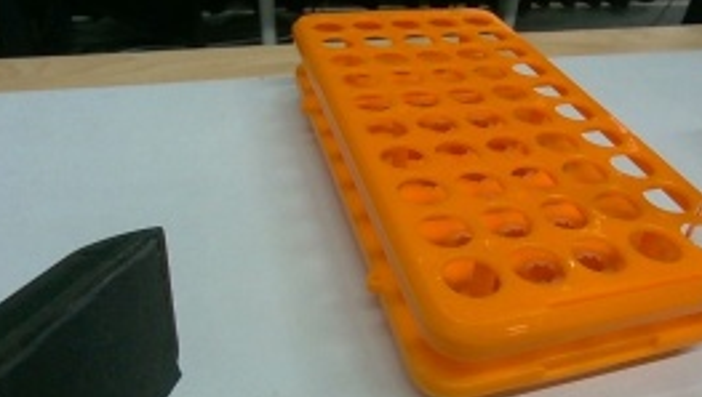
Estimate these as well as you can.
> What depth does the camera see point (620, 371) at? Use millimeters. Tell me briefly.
The camera sees point (620, 371) at a depth of 202 millimeters.
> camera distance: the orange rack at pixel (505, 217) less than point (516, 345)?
No.
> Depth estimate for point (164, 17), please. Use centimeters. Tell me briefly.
Looking through the camera, point (164, 17) is about 167.5 centimeters away.
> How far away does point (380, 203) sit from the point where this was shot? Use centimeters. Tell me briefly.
From the viewpoint of this photo, point (380, 203) is 20.3 centimeters away.
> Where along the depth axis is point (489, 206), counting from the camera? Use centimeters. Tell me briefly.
The estimated depth of point (489, 206) from the camera is 20.0 centimeters.
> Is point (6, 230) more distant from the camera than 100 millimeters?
Yes.
